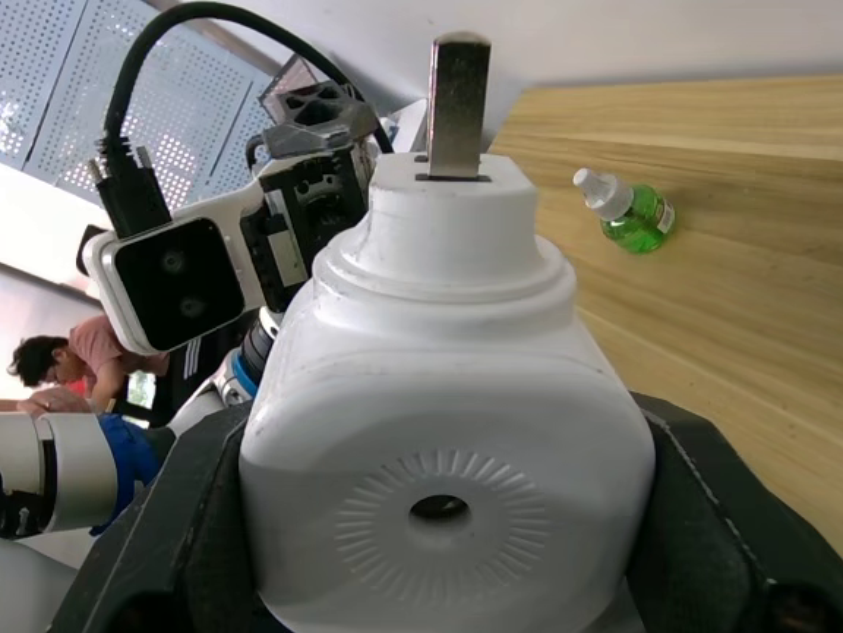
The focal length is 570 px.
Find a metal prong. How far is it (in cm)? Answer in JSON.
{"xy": [460, 52], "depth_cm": 7.0}
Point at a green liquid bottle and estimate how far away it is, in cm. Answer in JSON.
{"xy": [638, 219], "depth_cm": 39.0}
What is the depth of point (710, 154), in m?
0.392
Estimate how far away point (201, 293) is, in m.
0.202
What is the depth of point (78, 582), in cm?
6.1
